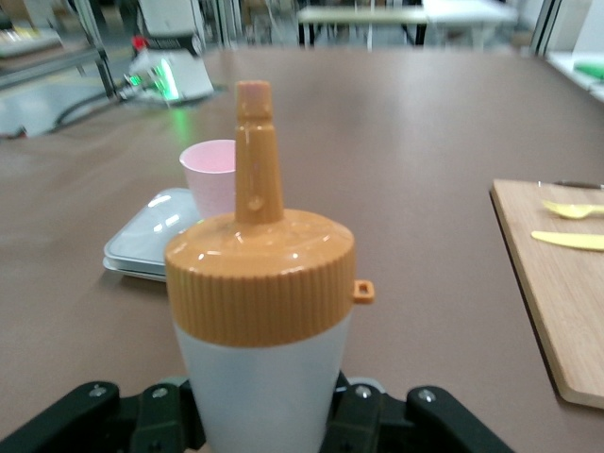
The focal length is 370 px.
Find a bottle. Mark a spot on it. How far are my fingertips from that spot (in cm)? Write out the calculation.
Where the fingertips would meet: pixel (280, 361), depth ≈ 16.4 cm
Bottle: pixel (265, 290), depth ≈ 7.6 cm
Forward = object depth − fingertip depth = 7.6 − 16.4 = -8.8 cm
Right of the fingertips ≈ 0.3 cm
Down from the fingertips ≈ -4.7 cm
Straight-line distance = √(forward² + right² + down²) = √((-8.8)² + 0.3² + (-4.7)²) = 10.0 cm
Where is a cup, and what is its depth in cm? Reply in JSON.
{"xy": [209, 160], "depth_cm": 38.5}
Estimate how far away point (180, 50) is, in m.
0.85
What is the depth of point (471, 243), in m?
0.44
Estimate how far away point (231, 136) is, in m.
0.71
